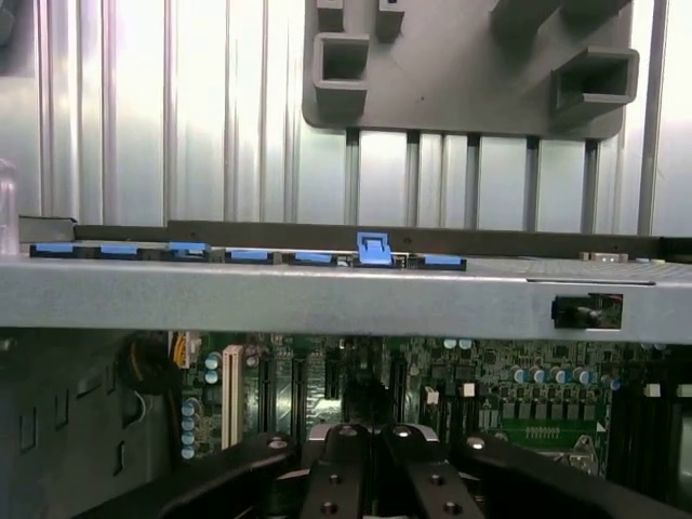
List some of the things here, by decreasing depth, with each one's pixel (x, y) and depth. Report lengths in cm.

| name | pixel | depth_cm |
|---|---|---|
| gray plastic tray | [542, 68] | 27.2 |
| green circuit board | [549, 398] | 27.0 |

